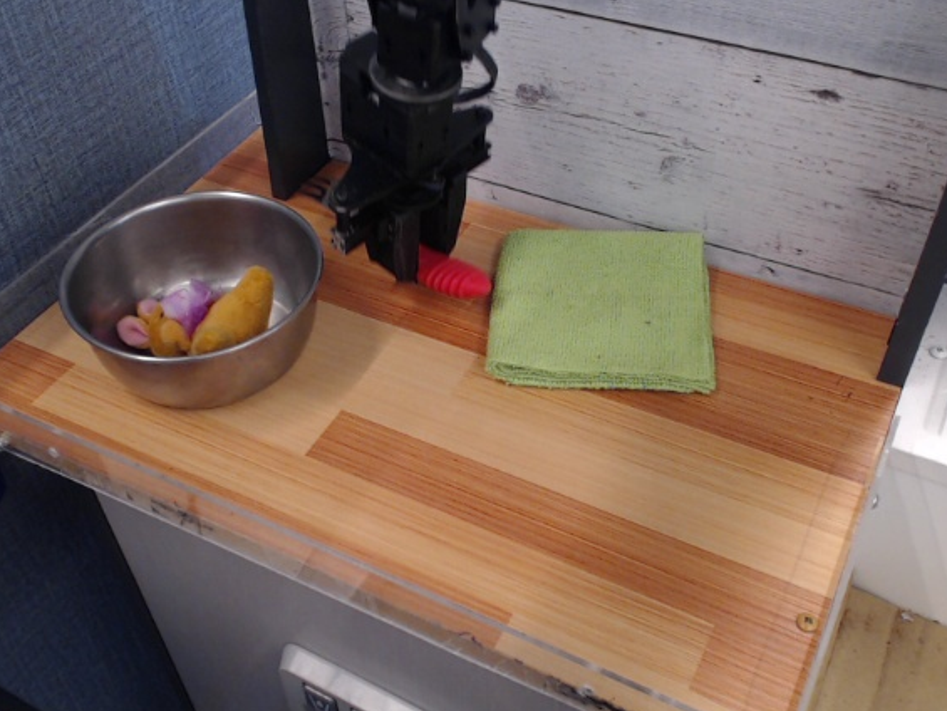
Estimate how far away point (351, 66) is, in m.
0.444
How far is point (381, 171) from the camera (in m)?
0.461
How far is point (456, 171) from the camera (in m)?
0.488
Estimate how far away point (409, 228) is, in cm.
47.9
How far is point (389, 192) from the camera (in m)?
0.469
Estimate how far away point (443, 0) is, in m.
0.410
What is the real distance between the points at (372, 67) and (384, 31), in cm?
2.2
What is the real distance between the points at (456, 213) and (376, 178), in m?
0.059
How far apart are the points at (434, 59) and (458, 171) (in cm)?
7.9
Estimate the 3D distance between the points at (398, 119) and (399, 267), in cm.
7.8
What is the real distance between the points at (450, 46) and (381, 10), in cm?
3.2
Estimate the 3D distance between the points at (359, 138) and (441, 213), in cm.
5.9
